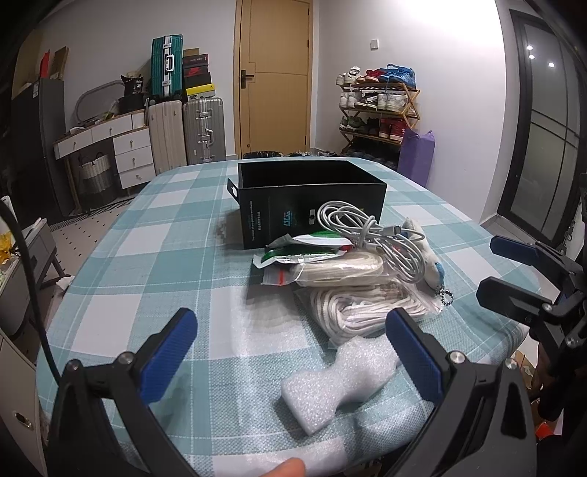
open black box position in the image:
(312, 200)
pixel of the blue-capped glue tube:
Not visible.
green-and-white packet pixel:
(305, 250)
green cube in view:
No.
